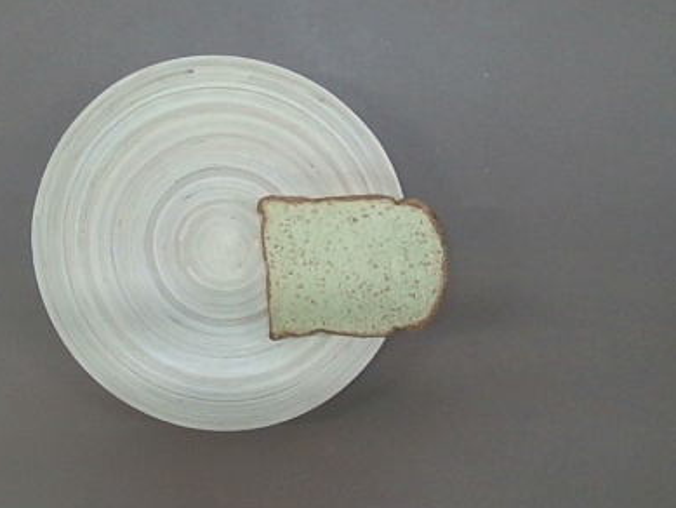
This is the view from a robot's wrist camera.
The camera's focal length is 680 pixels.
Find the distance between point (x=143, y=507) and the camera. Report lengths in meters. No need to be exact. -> 0.59 metres
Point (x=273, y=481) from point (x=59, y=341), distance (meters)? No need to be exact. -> 0.23 metres
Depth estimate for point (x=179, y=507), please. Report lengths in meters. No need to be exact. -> 0.59 metres
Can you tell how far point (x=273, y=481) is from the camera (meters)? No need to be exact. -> 0.60 metres
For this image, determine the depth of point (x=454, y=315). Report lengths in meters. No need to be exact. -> 0.58 metres
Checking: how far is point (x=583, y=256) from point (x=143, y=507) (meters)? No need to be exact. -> 0.44 metres
